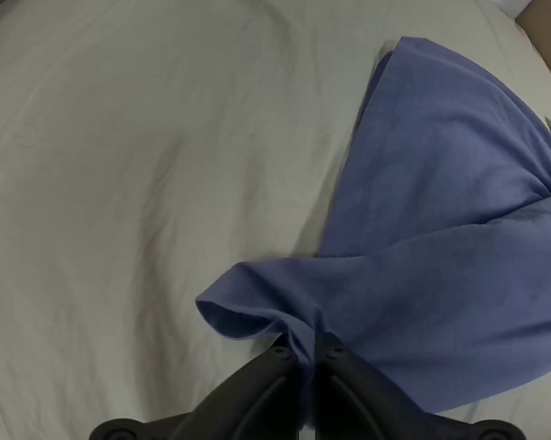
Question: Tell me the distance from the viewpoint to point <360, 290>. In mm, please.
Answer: 129 millimeters

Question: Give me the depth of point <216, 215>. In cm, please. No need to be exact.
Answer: 13 centimeters

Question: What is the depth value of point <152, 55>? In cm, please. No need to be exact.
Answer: 16 centimeters

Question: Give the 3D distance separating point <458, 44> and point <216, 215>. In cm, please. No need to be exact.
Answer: 37 centimeters

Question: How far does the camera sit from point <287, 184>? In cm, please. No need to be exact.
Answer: 14 centimeters

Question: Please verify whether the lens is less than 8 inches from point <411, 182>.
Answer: yes

